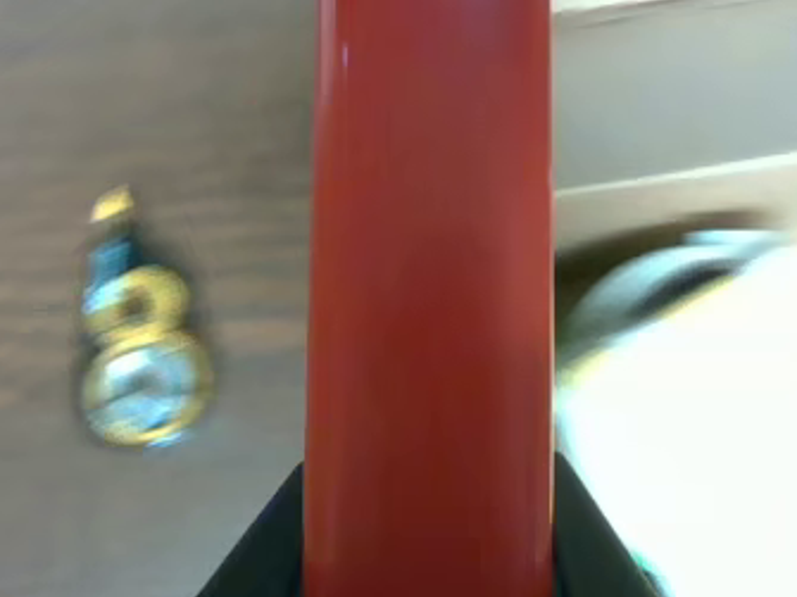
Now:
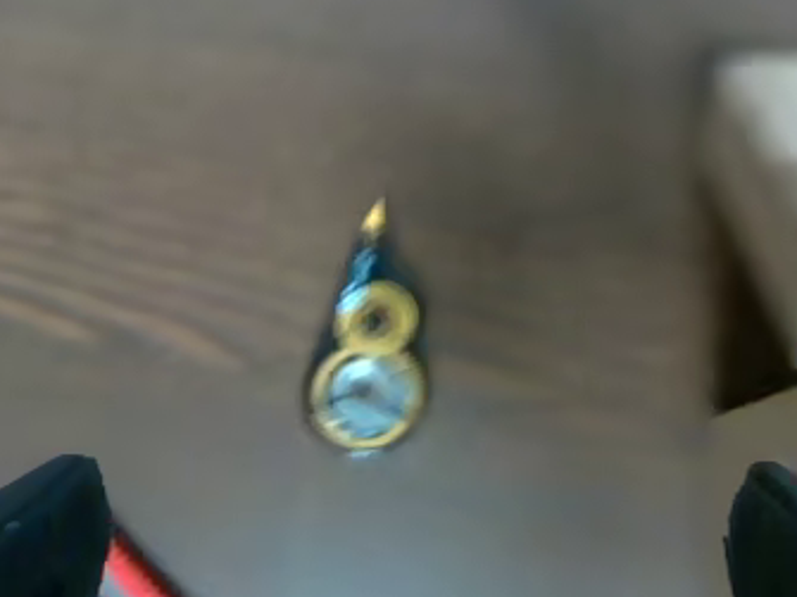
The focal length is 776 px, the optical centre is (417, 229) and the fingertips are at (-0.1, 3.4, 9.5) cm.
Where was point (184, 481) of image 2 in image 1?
out of view
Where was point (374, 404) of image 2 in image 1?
[155, 393]
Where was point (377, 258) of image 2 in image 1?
[129, 246]
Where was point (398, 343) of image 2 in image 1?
[167, 324]
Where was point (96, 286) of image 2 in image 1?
out of view
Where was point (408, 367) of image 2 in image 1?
[184, 345]
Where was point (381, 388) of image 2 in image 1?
[159, 375]
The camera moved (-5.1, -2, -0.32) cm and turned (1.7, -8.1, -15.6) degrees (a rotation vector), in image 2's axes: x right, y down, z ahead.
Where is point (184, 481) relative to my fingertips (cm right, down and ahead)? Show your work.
Same point in image 1: out of view, so can't triangulate
Estimated depth ≈ 28.9 cm
Right of the camera = (x − centre x) × depth ÷ focal length = (184 − 417) × 28.9 ÷ 776 = -8.7 cm
Down from the camera = (y − centre y) × depth ÷ focal length = (481 − 229) × 28.9 ÷ 776 = 9.4 cm
From the fingertips = (right, down, depth) − fingertips = (-8.7, 9.4, 28.9) − (-0.1, 3.4, 9.5) = (-8.6, 6.0, 19.4) cm
Between the fingers? no
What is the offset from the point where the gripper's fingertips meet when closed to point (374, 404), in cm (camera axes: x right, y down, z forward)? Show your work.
Same point in image 1: (155, 393)
Lens distortion: small
Corrected for the turn = (155, 393) rotated by (-1.7, 8.1, 15.6) degrees = (234, 350)
Disparity in x = 234 − 374 = -140 px
Pixels from centre = 234 − 417 = -183 px
Depth = (focal length × move right − pixels from centre × move ahead) ÷ disparity = (776 × (-5.1) − (-183) × (-0.32)) ÷ (-140) = (-3957.6 − 58.56) ÷ (-140) = -4016.16 ÷ (-140) = 28.7 cm
Right of the camera = (x − centre x) × depth ÷ focal length = (374 − 417) × 28.7 ÷ 776 = -1.6 cm
Down from the camera = (y − centre y) × depth ÷ focal length = (404 − 229) × 28.7 ÷ 776 = 6.5 cm
From the fingertips = (right, down, depth) − fingertips = (-1.6, 6.5, 28.7) − (-0.1, 3.4, 9.5) = (-1.5, 3.1, 19.2) cm
Between the fingers? no
